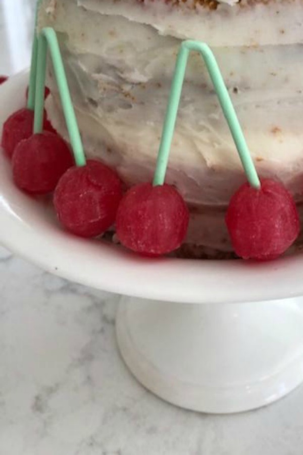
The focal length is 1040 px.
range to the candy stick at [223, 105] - 0.367 meters
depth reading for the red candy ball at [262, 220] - 0.374 meters
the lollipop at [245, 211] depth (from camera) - 0.376 meters
